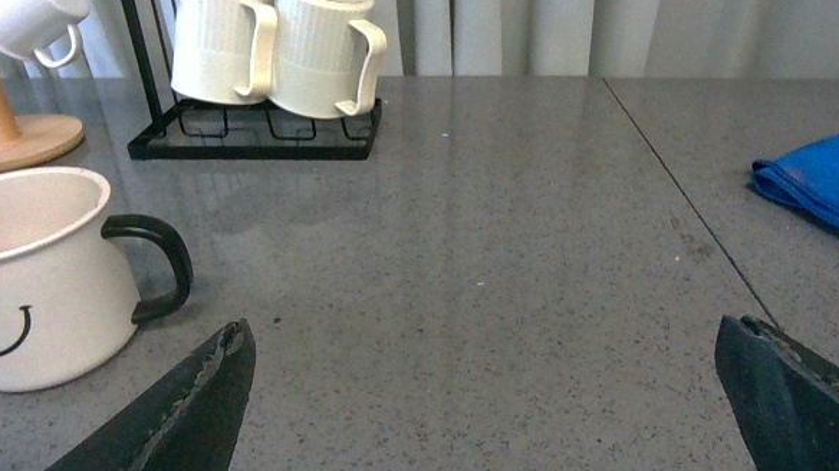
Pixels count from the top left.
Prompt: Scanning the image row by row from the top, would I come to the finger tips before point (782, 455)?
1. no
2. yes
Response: 2. yes

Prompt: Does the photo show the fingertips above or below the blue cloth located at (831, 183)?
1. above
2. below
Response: 2. below

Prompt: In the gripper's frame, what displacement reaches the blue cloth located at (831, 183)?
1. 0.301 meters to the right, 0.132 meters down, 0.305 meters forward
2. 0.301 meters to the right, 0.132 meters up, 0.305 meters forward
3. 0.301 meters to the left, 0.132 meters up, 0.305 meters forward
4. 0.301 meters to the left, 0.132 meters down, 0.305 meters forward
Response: 1. 0.301 meters to the right, 0.132 meters down, 0.305 meters forward

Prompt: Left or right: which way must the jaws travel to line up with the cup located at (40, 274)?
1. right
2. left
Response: 2. left

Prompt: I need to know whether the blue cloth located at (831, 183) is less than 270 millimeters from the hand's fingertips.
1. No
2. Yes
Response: 1. No

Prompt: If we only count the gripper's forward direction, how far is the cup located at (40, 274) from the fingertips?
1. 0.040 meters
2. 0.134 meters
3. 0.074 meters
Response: 2. 0.134 meters

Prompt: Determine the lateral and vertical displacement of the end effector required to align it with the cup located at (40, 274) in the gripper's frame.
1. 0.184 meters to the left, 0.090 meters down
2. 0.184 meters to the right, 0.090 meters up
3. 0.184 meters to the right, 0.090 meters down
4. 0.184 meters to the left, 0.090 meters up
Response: 1. 0.184 meters to the left, 0.090 meters down

